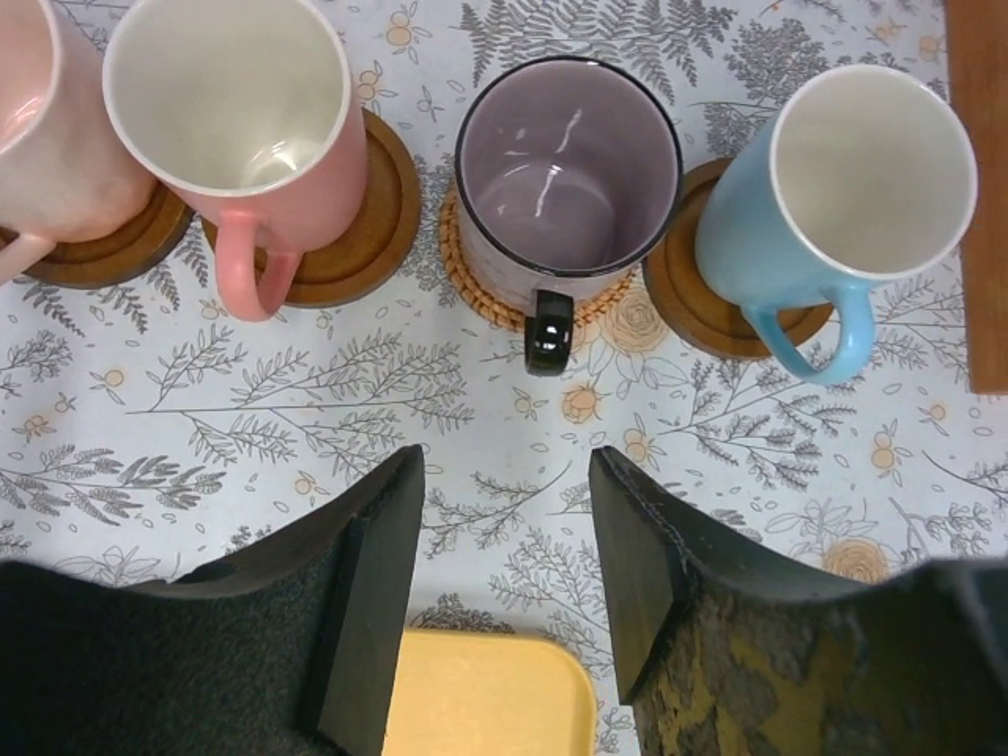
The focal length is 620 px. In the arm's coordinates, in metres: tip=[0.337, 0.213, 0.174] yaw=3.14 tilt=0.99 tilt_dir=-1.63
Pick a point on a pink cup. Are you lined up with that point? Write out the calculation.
Pink cup: pixel (229, 93)
Going straight down, the gripper lands at: (484, 460)
Offset right in the image ~ -0.110 m
Offset up in the image ~ 0.154 m
Image right, in the arm's axes = (cos(yaw), sin(yaw)) = (cos(3.14), sin(3.14)) = (-1.000, 0.002)
Image up, in the arm's axes = (-sin(yaw), cos(yaw)) = (-0.002, -1.000)
Move = offset right * image right + offset up * image up = -0.110 * (-1.000, 0.002) + 0.154 * (-0.002, -1.000) = (0.110, -0.154) m
Goal = tip + move = (0.337, 0.213) + (0.110, -0.154) = (0.447, 0.059) m
Distance to move = sqrt(0.110**2 + (-0.154)**2) = 0.189 m
Lined up (within 0.02 m)? 0.189 >= 0.02, so no
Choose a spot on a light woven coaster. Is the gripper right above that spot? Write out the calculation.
Light woven coaster: pixel (478, 298)
Going straight down, the gripper lands at: (484, 460)
Offset right in the image ~ -0.004 m
Offset up in the image ~ 0.082 m
Image right, in the arm's axes = (cos(yaw), sin(yaw)) = (cos(3.14), sin(3.14)) = (-1.000, 0.002)
Image up, in the arm's axes = (-sin(yaw), cos(yaw)) = (-0.002, -1.000)
Move = offset right * image right + offset up * image up = -0.004 * (-1.000, 0.002) + 0.082 * (-0.002, -1.000) = (0.004, -0.082) m
Goal = tip + move = (0.337, 0.213) + (0.004, -0.082) = (0.341, 0.131) m
Distance to move = sqrt(0.004**2 + (-0.082)**2) = 0.082 m
Lined up (within 0.02 m)? 0.082 >= 0.02, so no
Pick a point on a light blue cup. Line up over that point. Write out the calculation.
Light blue cup: pixel (852, 192)
Going straight down, the gripper lands at: (484, 460)
Offset right in the image ~ 0.164 m
Offset up in the image ~ 0.118 m
Image right, in the arm's axes = (cos(yaw), sin(yaw)) = (cos(3.14), sin(3.14)) = (-1.000, 0.002)
Image up, in the arm's axes = (-sin(yaw), cos(yaw)) = (-0.002, -1.000)
Move = offset right * image right + offset up * image up = 0.164 * (-1.000, 0.002) + 0.118 * (-0.002, -1.000) = (-0.164, -0.118) m
Goal = tip + move = (0.337, 0.213) + (-0.164, -0.118) = (0.173, 0.095) m
Distance to move = sqrt((-0.164)**2 + (-0.118)**2) = 0.202 m
Lined up to begin with (within 0.02 m)? 0.202 >= 0.02, so no
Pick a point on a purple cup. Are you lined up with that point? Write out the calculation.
Purple cup: pixel (569, 156)
Going straight down, the gripper lands at: (484, 460)
Offset right in the image ~ 0.040 m
Offset up in the image ~ 0.146 m
Image right, in the arm's axes = (cos(yaw), sin(yaw)) = (cos(3.14), sin(3.14)) = (-1.000, 0.002)
Image up, in the arm's axes = (-sin(yaw), cos(yaw)) = (-0.002, -1.000)
Move = offset right * image right + offset up * image up = 0.040 * (-1.000, 0.002) + 0.146 * (-0.002, -1.000) = (-0.040, -0.146) m
Goal = tip + move = (0.337, 0.213) + (-0.040, -0.146) = (0.297, 0.067) m
Distance to move = sqrt((-0.040)**2 + (-0.146)**2) = 0.151 m
Lined up (within 0.02 m)? 0.151 >= 0.02, so no
